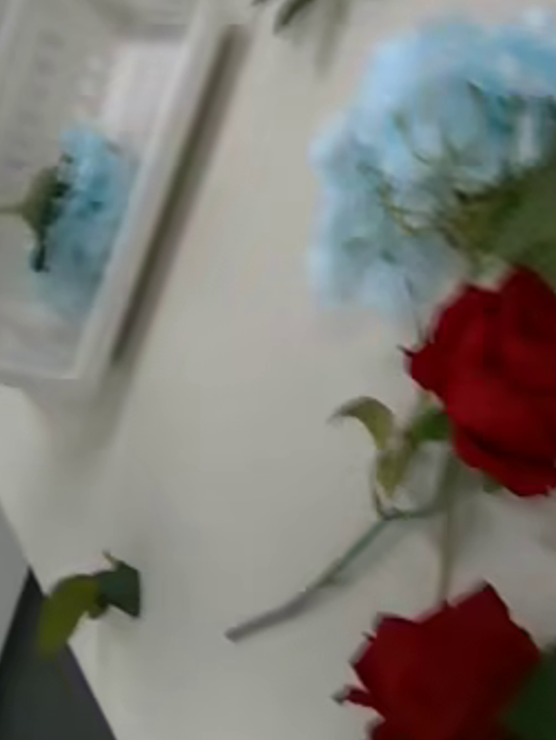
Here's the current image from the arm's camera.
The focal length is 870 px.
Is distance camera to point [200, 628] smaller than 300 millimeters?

No.

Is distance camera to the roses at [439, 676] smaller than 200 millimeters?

No.

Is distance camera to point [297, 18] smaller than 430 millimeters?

No.

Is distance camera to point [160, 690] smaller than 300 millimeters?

No.

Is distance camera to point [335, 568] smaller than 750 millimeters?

Yes.

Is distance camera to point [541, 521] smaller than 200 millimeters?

No.

